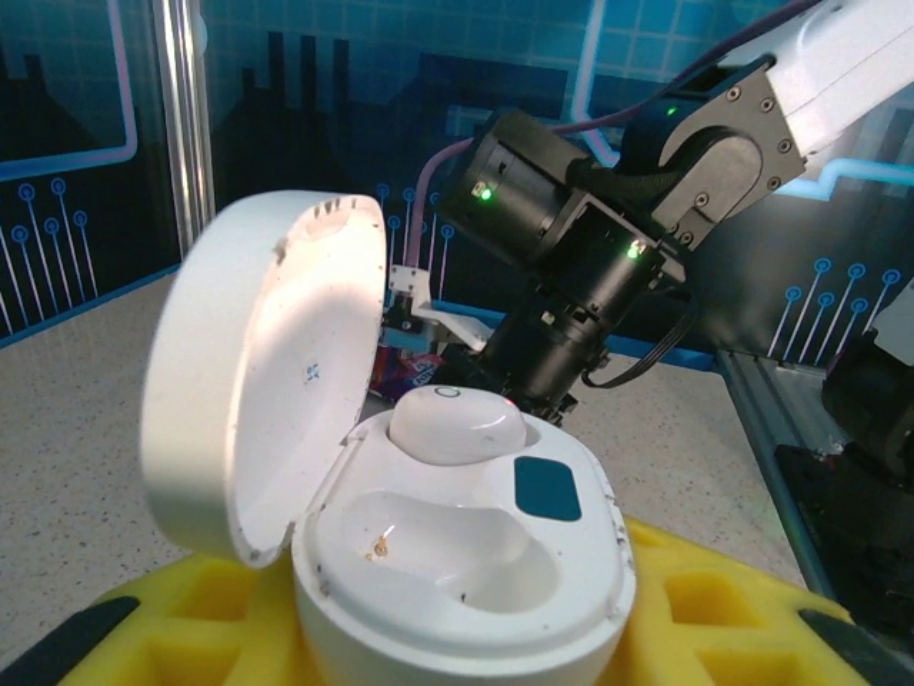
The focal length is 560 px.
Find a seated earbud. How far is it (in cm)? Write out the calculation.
Pixel: (454, 423)
Edges: (390, 419), (528, 435)
Apparent span = √((528 - 390)² + (435 - 419)²) = 139 px
Real span ≈ 2.2 cm
Distance = focal length × real span / apparent span = 560 × 2.2 / 139 = 8.9 cm
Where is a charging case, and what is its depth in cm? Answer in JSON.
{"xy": [471, 602], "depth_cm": 6.4}
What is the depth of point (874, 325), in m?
0.371
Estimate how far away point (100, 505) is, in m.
0.366
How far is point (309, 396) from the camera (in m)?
0.097
